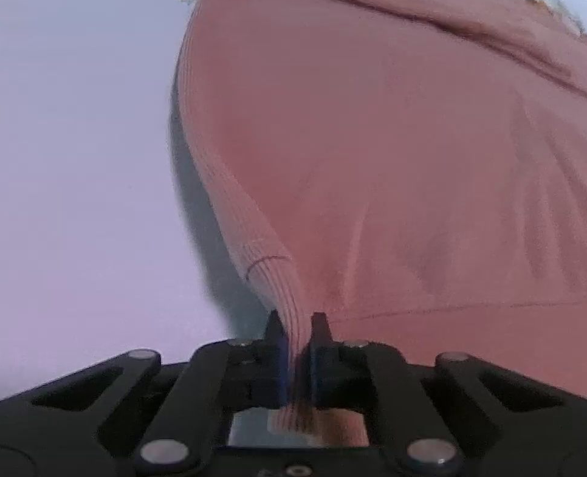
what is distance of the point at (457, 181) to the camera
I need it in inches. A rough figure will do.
10 inches

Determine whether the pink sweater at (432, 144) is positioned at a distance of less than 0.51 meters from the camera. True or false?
true

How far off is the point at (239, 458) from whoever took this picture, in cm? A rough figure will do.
6 centimeters

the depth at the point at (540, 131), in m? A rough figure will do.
0.30 meters

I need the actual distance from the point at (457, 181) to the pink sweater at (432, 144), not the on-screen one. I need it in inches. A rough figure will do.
1 inch

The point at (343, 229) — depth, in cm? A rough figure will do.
20 centimeters

